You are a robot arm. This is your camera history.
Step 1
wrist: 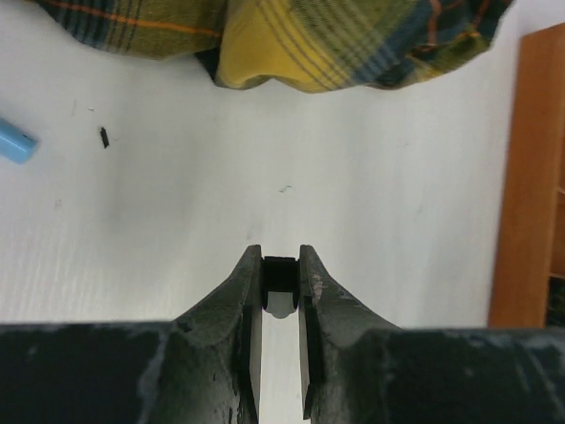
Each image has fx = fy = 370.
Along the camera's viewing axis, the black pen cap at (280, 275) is 0.13 m out.
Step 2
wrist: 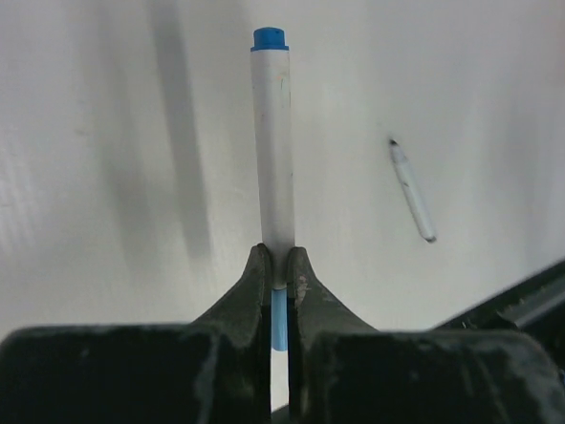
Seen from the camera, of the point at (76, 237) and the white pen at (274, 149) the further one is the point at (76, 237).
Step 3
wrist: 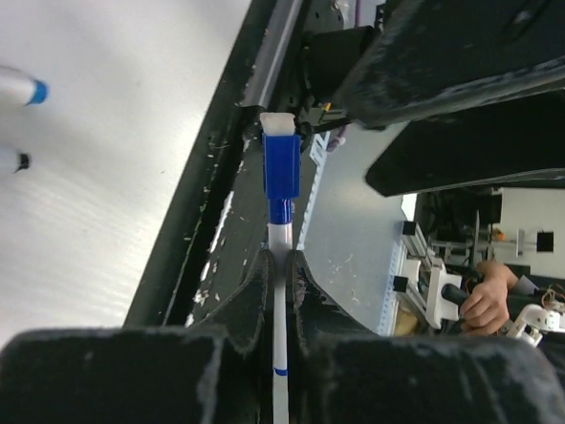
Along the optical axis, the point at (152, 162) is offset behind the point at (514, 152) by 0.08 m.
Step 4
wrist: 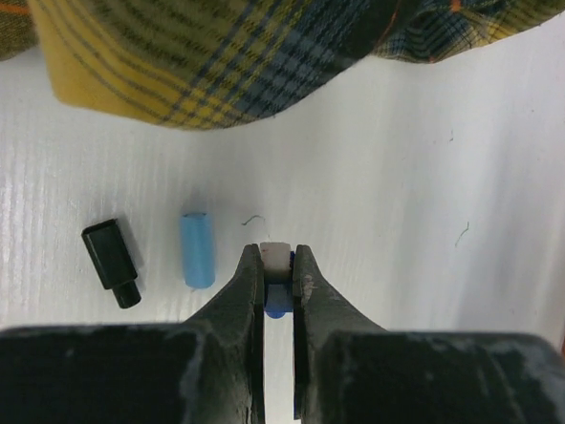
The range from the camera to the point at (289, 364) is 0.19 m.
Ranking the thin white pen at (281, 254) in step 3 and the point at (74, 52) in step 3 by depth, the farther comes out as the point at (74, 52) in step 3.
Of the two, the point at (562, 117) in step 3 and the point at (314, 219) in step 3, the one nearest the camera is the point at (562, 117) in step 3.
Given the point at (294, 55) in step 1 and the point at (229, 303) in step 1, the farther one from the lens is the point at (294, 55) in step 1.
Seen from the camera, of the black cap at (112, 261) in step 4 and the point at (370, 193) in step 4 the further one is the point at (370, 193) in step 4.
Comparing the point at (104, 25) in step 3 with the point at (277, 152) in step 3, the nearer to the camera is the point at (277, 152) in step 3.
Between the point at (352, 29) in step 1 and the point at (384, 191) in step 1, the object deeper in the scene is the point at (384, 191) in step 1.
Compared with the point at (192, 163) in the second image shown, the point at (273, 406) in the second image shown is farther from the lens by 0.06 m.
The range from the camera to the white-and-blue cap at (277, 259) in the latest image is 0.12 m.
